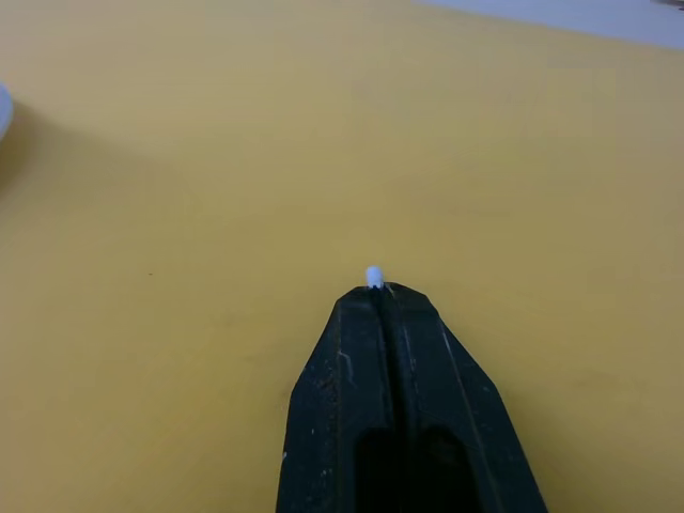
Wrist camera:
[request] distance from the spot at <366, 358> to the spot at <248, 354>, in mm? Leave out the unit.
[reply] 34
[request] Distance from the spot at <191, 406> to the spot at <622, 483>, in mm? Leave out the unit.
[reply] 82
[request] Depth-wise, which is further back, the spot at <248, 354> or the spot at <366, 358>?
[reply] spot at <248, 354>
[request] In this picture, how far from the camera is the spot at <191, 406>, in mm? Leave out the unit.
[reply] 83
